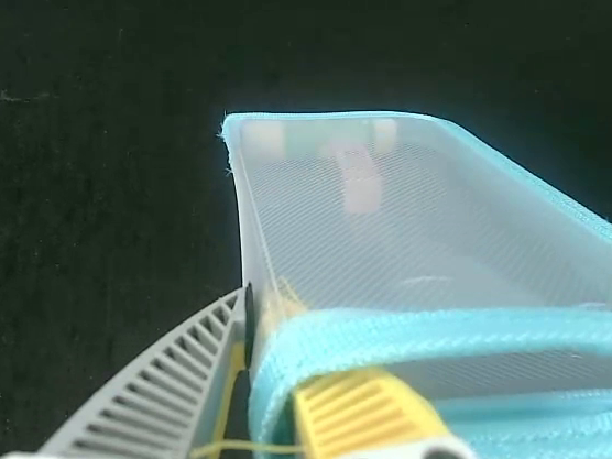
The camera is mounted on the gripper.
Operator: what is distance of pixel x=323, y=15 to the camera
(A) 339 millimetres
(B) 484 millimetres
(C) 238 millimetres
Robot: A
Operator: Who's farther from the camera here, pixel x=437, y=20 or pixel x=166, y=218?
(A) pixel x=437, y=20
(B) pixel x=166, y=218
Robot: A
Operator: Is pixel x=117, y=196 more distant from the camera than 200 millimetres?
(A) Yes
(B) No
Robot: A
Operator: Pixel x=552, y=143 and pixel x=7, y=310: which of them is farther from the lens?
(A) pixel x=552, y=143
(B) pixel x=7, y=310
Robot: A
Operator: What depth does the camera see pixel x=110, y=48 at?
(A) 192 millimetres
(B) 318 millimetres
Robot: B
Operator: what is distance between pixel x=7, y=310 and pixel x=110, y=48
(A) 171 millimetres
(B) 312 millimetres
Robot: A
